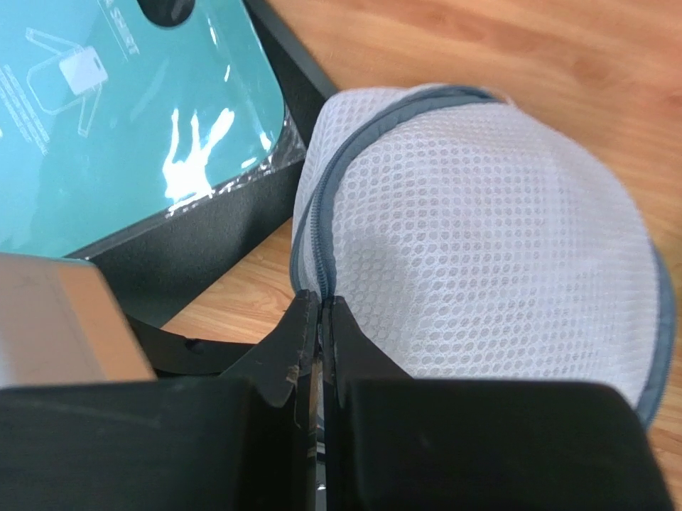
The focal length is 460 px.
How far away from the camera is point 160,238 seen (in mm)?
270

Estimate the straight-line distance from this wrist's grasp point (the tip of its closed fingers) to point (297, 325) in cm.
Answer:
3.6

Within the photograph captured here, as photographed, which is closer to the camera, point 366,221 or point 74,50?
point 366,221

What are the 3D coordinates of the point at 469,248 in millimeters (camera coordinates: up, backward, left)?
(3, -174, -48)

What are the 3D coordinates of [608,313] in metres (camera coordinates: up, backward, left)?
(-0.025, -0.199, -0.114)

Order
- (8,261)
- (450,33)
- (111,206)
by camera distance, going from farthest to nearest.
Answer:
(111,206) > (450,33) > (8,261)

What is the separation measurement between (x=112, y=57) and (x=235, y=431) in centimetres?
27.0

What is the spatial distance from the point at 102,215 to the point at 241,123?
0.101 meters

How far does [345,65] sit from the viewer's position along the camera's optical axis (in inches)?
9.68

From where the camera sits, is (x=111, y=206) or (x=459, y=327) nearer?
(x=459, y=327)

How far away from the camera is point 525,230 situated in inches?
7.17

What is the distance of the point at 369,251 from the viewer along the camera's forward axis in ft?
0.541

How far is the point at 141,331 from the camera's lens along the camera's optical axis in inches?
5.33

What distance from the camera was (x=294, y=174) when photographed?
0.255 meters

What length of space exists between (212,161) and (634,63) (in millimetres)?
230

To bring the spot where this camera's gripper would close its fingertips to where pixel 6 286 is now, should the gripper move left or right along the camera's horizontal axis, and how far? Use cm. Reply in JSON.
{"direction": "left", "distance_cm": 4.2}

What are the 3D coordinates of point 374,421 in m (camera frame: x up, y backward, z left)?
(-0.012, -0.033, -0.002)

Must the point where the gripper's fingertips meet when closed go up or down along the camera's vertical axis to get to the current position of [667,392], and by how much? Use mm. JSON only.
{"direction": "down", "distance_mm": 70}

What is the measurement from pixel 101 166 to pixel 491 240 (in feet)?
0.713

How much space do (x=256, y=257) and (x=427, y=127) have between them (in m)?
0.142

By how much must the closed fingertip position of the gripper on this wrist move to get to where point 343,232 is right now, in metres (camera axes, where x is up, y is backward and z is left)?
(0.025, -0.015, -0.007)

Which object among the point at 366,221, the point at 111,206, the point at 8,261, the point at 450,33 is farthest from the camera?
the point at 111,206

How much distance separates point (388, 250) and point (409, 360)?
0.136 ft

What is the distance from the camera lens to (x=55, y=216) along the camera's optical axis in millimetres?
267

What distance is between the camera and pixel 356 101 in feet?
0.609

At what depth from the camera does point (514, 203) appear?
181mm

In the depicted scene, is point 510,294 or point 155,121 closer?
point 510,294
